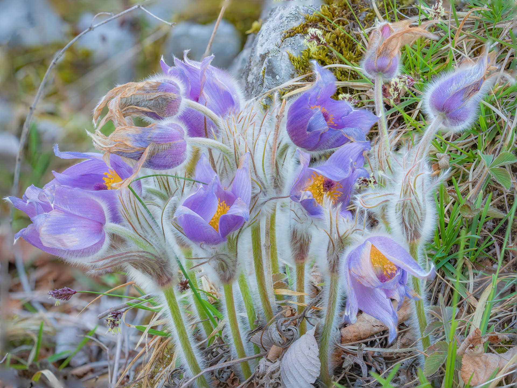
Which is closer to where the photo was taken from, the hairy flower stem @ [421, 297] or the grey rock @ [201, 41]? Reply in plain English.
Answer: The closer one is the hairy flower stem.
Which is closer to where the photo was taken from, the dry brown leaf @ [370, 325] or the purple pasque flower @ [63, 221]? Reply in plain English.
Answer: The closer one is the purple pasque flower.
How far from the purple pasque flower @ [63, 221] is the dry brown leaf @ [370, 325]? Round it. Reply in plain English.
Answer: Close to 0.19 m.
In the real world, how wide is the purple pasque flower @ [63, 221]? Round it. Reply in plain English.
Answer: Close to 0.03 m.
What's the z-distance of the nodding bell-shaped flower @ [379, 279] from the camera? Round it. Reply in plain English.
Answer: It's about 0.29 m away.
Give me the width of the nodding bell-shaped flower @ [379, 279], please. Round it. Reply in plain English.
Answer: That'd be about 0.05 m.
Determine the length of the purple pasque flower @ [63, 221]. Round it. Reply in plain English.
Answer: I'd put the purple pasque flower @ [63, 221] at 0.05 m.
